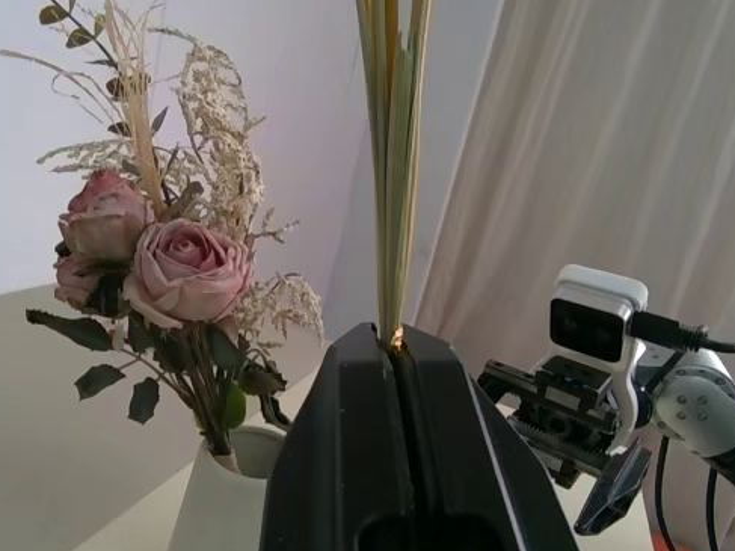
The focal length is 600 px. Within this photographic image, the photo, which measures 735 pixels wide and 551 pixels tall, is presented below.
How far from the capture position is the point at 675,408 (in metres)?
0.385

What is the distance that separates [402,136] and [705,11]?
1615mm

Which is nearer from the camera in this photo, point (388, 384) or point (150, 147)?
point (388, 384)

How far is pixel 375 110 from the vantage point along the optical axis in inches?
3.16

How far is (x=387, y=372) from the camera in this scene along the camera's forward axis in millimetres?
77

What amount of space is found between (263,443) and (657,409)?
254mm

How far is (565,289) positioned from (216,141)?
207 millimetres

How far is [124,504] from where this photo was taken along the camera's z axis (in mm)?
417

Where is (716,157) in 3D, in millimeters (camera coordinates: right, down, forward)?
(801, -271, 1431)

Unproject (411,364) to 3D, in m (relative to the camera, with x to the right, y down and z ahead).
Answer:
(0.006, 0.012, 0.078)

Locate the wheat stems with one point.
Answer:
(394,165)

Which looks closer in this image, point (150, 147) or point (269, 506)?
point (269, 506)

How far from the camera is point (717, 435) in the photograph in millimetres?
382

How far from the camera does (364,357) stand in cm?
8.0

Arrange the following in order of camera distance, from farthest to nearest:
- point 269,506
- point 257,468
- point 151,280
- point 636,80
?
1. point 636,80
2. point 257,468
3. point 151,280
4. point 269,506

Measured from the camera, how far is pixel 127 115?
238mm

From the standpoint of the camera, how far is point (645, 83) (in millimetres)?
1451

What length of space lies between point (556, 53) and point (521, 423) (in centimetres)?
135.6
